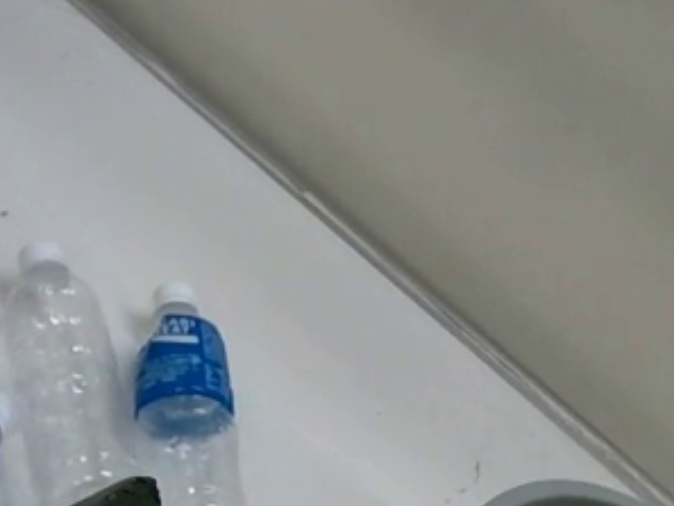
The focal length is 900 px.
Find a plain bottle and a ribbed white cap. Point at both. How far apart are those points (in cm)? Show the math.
Plain bottle: pixel (62, 348), depth ≈ 62.9 cm
Ribbed white cap: pixel (35, 255), depth ≈ 64.4 cm
Difference in the image plane ≈ 7.3 cm
Depth difference = 64.4 − 62.9 = 1.5 cm
Straight-line distance = √(difference in the image plane² + depth difference²) = √(7.3² + 1.5²) = 7.5 cm
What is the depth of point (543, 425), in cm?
84.6
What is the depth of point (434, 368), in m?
0.818
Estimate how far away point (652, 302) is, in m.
0.817
